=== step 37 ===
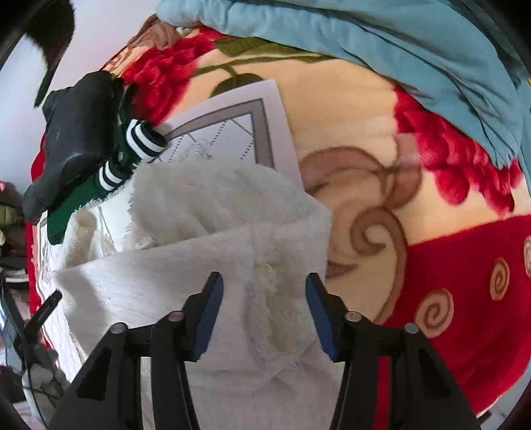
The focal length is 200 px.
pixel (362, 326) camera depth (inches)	2.7
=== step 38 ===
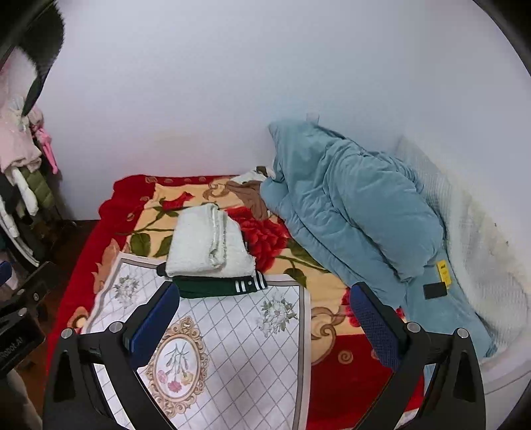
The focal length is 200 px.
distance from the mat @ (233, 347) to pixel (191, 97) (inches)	50.0
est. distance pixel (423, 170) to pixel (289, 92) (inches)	45.3
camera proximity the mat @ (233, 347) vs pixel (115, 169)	mat @ (233, 347)
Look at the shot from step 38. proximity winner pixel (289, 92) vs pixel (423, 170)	pixel (289, 92)
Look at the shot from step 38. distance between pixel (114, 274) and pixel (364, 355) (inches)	46.3
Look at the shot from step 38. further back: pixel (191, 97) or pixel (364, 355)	pixel (191, 97)
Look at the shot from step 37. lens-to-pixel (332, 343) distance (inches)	2.6
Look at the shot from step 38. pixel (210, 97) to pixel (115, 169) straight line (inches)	33.7
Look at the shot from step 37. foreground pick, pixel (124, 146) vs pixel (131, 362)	pixel (131, 362)
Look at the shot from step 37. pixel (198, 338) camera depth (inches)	2.7
